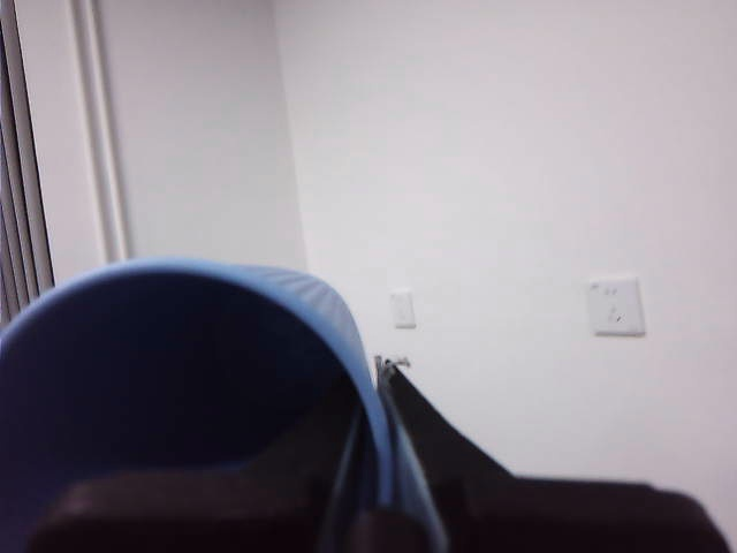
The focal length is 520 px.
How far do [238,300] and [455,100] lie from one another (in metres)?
0.954

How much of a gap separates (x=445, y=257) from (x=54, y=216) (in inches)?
40.74

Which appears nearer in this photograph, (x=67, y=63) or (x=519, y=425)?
(x=519, y=425)

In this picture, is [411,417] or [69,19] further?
[69,19]

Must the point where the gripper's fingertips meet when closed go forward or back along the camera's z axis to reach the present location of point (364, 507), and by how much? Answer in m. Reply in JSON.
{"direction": "back", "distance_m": 0.025}

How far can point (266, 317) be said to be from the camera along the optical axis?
192 mm

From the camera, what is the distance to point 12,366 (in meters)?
0.113

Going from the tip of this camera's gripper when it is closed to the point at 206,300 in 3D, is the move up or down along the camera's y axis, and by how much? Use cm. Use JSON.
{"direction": "up", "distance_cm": 2.1}

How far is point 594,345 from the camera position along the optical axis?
2.891 ft

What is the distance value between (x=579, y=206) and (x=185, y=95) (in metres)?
1.016

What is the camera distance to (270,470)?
0.258 feet

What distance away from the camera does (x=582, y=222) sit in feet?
2.847

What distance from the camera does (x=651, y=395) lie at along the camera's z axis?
815 mm

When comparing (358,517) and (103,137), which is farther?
(103,137)

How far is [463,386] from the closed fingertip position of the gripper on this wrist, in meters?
1.057

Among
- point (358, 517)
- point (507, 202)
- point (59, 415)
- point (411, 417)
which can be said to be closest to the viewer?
point (358, 517)

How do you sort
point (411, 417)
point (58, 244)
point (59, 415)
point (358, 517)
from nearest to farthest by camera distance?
point (358, 517), point (411, 417), point (59, 415), point (58, 244)

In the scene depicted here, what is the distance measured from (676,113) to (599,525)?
823mm

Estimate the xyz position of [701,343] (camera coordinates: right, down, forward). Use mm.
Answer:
(461, 98, 742)

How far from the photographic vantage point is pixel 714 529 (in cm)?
5.5

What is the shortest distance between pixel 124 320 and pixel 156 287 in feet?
0.039

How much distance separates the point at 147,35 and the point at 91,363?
1393 millimetres

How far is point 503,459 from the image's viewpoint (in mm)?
1080

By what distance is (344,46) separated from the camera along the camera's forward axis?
4.215 ft

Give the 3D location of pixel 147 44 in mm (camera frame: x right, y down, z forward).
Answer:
(-565, -568, 1284)

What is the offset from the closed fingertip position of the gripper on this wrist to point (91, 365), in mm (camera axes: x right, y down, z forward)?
(-74, -6, 11)

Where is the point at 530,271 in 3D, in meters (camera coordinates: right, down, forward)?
(0.283, -0.007, 0.963)
